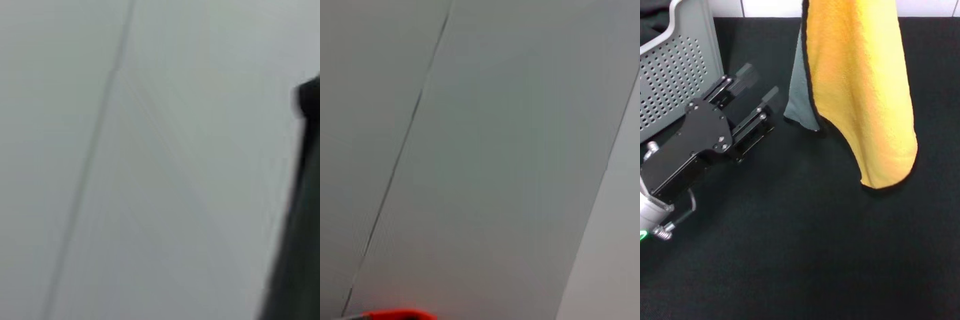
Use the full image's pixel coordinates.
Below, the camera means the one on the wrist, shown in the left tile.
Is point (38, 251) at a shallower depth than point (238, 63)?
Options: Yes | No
Yes
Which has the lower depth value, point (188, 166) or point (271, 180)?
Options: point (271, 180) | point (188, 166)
point (188, 166)
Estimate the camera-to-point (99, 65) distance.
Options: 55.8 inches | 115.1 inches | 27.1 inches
27.1 inches
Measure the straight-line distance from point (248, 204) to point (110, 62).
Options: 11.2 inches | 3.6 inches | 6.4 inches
11.2 inches
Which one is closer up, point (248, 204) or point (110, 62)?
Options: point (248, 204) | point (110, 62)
point (110, 62)
